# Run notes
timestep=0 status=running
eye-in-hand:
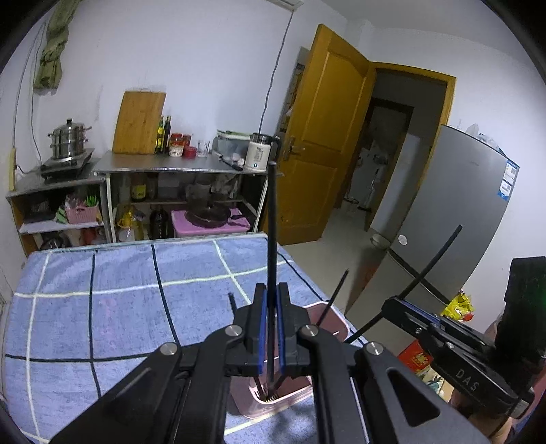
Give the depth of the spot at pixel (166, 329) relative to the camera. 30.8 cm.
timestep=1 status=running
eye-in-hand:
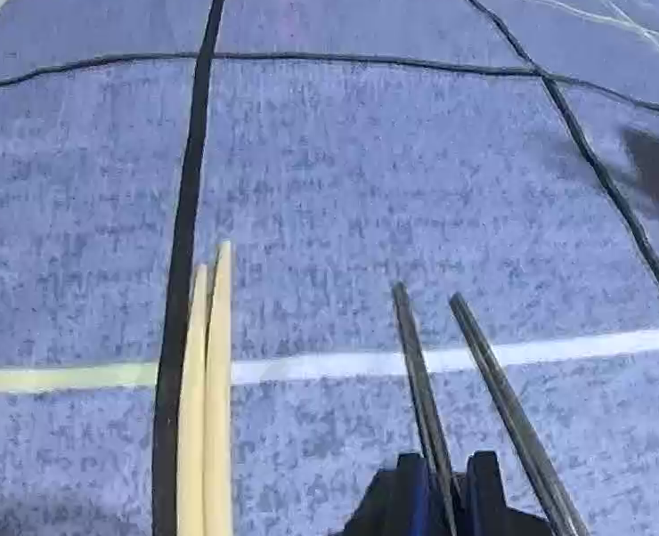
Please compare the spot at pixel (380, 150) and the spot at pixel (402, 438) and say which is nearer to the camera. The spot at pixel (402, 438).
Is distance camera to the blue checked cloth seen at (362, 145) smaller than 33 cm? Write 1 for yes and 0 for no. 1
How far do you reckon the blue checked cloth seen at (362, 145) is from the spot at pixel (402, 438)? 11.6 cm.
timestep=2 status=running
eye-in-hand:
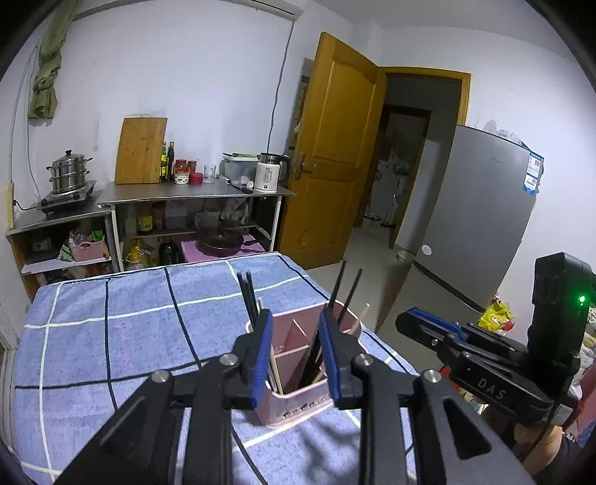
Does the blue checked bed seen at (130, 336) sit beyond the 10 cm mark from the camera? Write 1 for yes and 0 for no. 1
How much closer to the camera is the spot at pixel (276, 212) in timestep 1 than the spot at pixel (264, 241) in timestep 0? 44.7 cm.
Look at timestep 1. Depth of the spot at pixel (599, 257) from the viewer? 17.4 cm.
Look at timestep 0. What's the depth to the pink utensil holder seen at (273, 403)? 17.4 cm.
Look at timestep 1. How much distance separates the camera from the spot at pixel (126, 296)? 14.8 cm.
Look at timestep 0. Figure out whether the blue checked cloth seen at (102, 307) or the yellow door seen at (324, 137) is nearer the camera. The blue checked cloth.
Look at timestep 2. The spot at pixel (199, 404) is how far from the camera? 5.4 cm.
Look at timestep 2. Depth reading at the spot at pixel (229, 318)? 43.4 cm.
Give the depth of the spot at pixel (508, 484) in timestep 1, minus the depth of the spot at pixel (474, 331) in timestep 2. -3.4 cm.
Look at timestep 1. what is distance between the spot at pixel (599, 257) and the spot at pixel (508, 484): 9.4 cm.
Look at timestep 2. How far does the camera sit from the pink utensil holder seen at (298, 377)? 29.1 cm.
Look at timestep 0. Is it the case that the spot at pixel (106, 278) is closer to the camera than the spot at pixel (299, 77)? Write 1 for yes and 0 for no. 1
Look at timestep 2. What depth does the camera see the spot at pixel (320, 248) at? 203.9 cm.
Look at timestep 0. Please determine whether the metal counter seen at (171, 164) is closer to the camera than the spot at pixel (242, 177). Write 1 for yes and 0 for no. 1
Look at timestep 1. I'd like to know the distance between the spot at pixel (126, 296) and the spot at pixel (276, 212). 5.4 cm.
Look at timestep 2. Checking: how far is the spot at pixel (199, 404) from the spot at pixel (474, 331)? 21.8 cm.
